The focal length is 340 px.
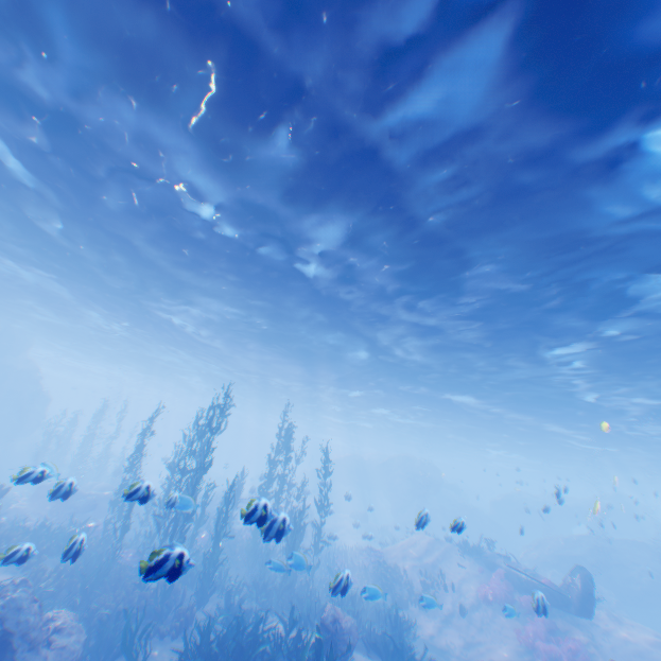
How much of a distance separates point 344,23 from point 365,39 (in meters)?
0.42

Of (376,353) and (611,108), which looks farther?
(376,353)

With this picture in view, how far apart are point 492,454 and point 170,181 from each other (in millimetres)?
51675

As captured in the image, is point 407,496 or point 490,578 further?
point 407,496

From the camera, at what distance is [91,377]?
5762 cm

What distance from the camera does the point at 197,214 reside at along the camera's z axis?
11255mm

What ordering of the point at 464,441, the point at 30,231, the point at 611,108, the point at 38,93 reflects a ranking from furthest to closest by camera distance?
the point at 464,441
the point at 30,231
the point at 38,93
the point at 611,108

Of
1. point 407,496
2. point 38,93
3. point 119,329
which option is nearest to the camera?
point 38,93

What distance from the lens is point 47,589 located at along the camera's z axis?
1193 centimetres

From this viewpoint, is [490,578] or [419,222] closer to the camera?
[419,222]

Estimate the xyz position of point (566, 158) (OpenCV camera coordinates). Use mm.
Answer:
(4912, -3577, 7038)

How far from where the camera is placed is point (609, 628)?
14075 millimetres

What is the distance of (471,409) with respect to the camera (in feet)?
89.1

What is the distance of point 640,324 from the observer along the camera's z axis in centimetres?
1190

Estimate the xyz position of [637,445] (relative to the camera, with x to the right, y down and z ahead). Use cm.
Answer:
(2471, 923, 2720)

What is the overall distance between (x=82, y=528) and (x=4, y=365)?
989 inches

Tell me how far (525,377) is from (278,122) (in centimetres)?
1776

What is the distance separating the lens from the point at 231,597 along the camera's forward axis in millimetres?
13912

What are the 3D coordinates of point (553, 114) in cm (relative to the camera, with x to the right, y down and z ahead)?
(417, -404, 631)

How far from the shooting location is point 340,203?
9486 millimetres

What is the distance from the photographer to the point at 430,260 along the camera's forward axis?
36.1 feet

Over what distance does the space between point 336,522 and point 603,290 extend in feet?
106

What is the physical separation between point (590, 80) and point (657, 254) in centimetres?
569
